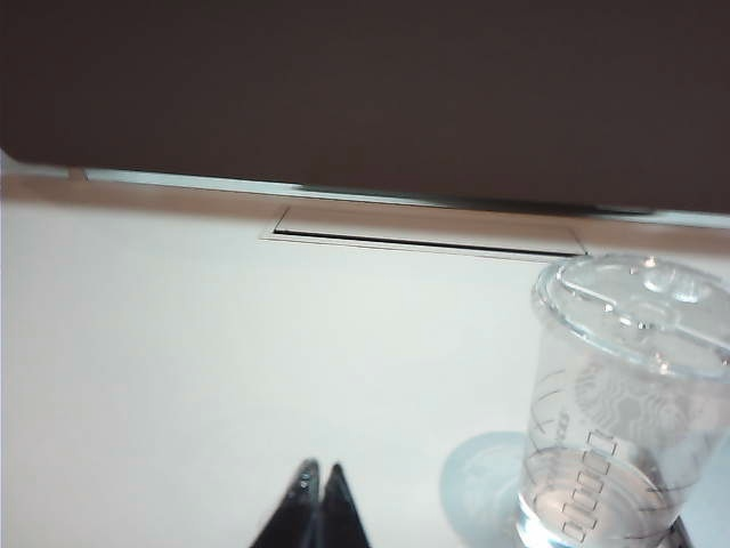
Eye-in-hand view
**distance camera the spot at pixel (429, 283)
(Unit: centimeters)**
53.3 cm

**distance camera the spot at pixel (511, 473)
(Unit: centimeters)**
31.8 cm

**distance camera the spot at pixel (276, 450)
(Unit: centimeters)**
32.3 cm

**distance camera the spot at pixel (653, 336)
(Unit: centimeters)**
18.4 cm

